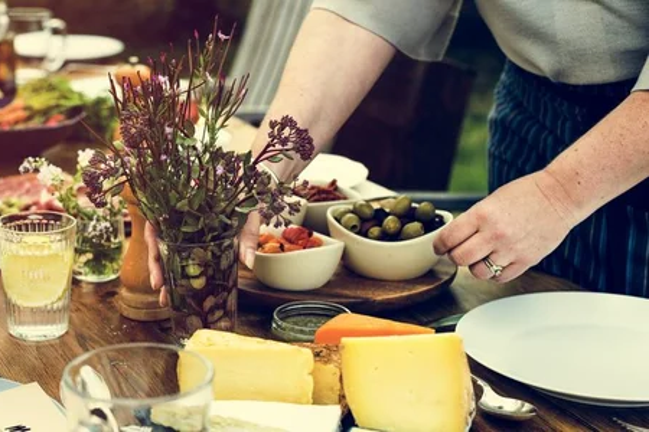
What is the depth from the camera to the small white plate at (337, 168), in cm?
205.5
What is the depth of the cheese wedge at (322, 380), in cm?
114.6
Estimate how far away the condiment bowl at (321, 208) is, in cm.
177.6
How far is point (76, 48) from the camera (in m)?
3.459
